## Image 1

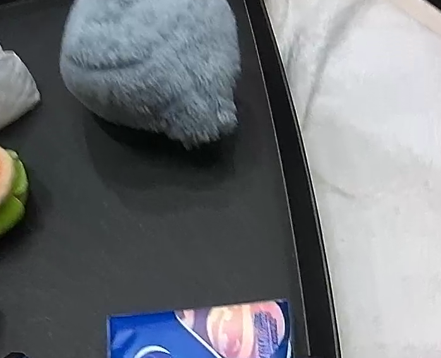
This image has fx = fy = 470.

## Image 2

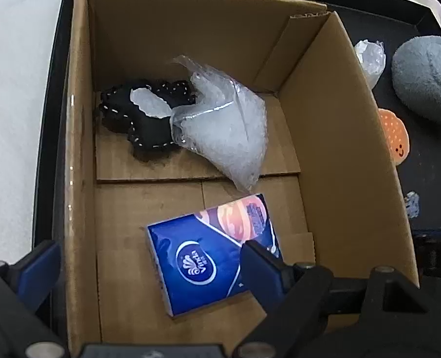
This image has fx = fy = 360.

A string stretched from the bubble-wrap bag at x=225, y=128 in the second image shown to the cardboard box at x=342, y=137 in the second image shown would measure 7.3 cm.
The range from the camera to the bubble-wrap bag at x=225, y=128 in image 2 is 22.3 cm.
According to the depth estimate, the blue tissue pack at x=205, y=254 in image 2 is 19.4 cm from the camera.
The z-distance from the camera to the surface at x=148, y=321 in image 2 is 19.9 cm.
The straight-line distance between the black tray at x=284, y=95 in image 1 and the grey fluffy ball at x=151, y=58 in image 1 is 6.5 cm.
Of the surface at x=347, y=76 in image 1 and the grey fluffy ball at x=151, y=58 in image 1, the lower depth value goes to the grey fluffy ball at x=151, y=58 in image 1.
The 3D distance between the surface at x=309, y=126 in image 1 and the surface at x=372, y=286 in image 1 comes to 9.0 cm.
